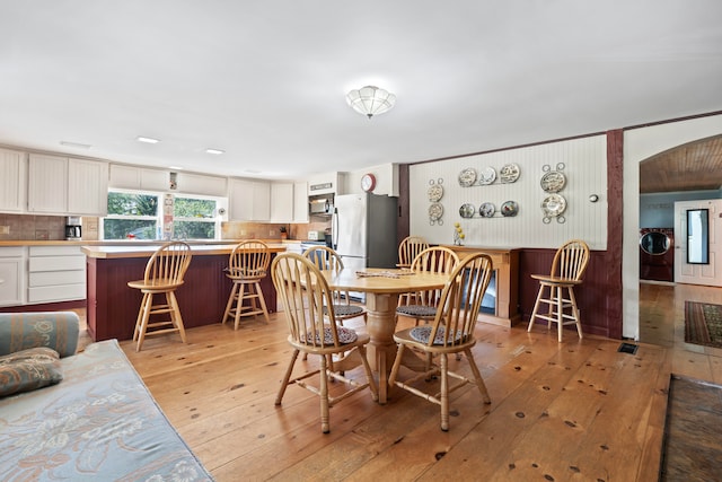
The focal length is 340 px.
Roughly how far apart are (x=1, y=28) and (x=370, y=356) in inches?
111

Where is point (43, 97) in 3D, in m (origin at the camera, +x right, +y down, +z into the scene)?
(-2.60, -1.17, 2.80)

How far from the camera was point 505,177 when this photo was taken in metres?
4.31

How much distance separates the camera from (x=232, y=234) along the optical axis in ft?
22.3

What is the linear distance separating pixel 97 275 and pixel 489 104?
3.77 meters

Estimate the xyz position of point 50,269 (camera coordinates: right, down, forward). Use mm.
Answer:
(-4113, 373, 4523)

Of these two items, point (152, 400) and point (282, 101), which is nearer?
point (152, 400)

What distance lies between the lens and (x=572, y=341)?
340 centimetres

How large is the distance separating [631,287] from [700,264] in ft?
19.0

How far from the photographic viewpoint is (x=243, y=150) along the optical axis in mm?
4574

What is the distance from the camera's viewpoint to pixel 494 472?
1.49 metres

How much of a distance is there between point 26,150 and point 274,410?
16.9 ft

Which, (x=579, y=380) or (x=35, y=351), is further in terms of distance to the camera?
(x=579, y=380)

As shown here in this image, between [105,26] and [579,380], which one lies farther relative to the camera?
[579,380]

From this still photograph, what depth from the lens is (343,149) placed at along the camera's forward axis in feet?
14.8

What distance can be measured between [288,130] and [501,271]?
2.89 metres

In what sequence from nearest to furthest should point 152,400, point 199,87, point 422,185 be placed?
1. point 152,400
2. point 199,87
3. point 422,185

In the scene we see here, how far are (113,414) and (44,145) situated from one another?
4803 mm

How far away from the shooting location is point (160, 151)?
4633 mm

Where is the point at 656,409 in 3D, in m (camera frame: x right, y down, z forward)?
(1.77, 1.01, 2.05)

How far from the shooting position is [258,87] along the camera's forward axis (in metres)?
2.61

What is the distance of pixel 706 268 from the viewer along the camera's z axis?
23.4 ft

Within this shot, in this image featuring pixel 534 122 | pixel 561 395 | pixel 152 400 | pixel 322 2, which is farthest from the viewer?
pixel 534 122
